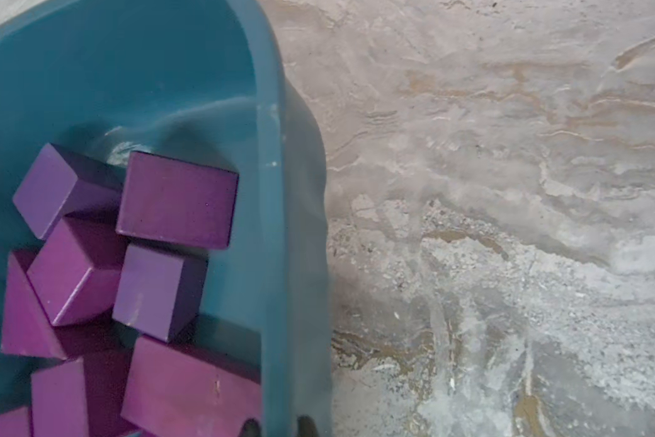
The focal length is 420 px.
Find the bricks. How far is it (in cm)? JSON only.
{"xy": [174, 202], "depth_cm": 16.3}
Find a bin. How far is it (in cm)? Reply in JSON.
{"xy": [108, 43], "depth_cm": 15.8}
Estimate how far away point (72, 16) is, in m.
0.15
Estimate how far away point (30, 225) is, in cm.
17.8
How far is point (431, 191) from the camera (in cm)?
22.3
